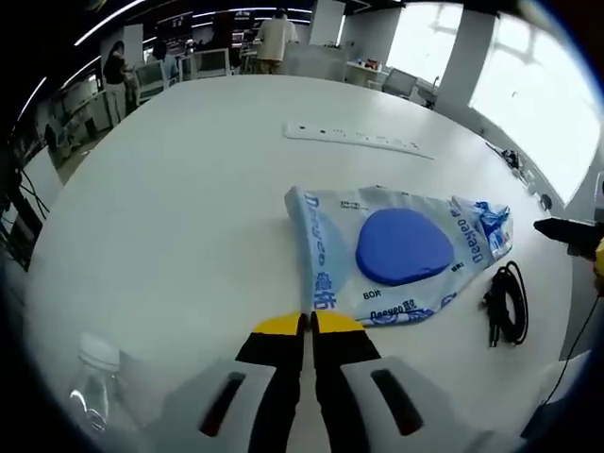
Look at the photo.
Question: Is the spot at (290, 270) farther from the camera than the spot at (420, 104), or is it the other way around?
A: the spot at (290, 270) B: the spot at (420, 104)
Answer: B

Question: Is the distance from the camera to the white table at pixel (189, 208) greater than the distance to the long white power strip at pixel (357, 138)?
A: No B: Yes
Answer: A

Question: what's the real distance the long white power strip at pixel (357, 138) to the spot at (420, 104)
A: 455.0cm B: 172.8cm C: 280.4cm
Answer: C

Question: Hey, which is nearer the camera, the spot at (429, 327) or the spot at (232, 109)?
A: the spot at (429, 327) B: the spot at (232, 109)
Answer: A

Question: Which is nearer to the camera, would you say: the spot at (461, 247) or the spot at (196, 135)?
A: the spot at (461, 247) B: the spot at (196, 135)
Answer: A

